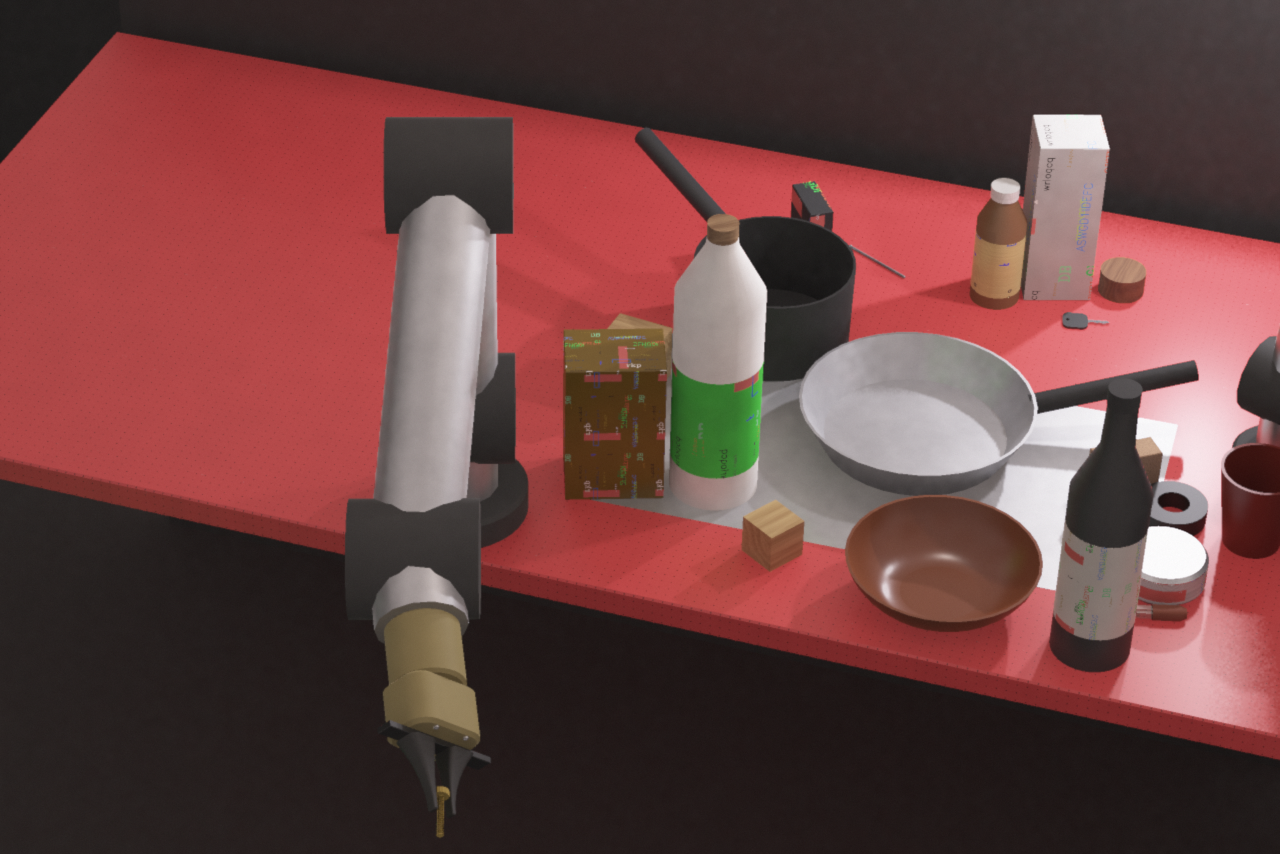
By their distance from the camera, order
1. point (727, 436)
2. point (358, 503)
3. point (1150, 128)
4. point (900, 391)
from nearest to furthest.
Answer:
point (358, 503), point (727, 436), point (900, 391), point (1150, 128)

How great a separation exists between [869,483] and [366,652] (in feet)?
3.871

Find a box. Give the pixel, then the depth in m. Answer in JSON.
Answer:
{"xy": [614, 413], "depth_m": 3.033}

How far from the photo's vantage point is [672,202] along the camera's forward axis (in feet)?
11.553

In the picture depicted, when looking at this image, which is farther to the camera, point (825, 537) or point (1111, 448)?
point (825, 537)

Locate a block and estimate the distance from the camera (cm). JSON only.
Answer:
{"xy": [772, 535], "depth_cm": 299.2}

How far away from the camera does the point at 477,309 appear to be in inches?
110.12

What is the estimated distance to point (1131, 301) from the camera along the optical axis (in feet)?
11.088

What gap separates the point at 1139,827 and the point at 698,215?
39.03 inches

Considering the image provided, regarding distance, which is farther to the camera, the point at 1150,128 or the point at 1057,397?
the point at 1150,128

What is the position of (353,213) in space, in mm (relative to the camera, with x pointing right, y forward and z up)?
(-319, 3493, 238)

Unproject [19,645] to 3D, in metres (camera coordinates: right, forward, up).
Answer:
(-0.814, 4.110, -0.287)

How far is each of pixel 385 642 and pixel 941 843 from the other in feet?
4.375

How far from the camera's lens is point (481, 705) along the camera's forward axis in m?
4.033

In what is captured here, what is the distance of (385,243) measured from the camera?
3.447 m

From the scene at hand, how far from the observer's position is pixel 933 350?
3.252 m

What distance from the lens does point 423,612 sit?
2.685 metres

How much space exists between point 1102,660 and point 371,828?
1250 millimetres

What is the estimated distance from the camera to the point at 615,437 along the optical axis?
3051 millimetres
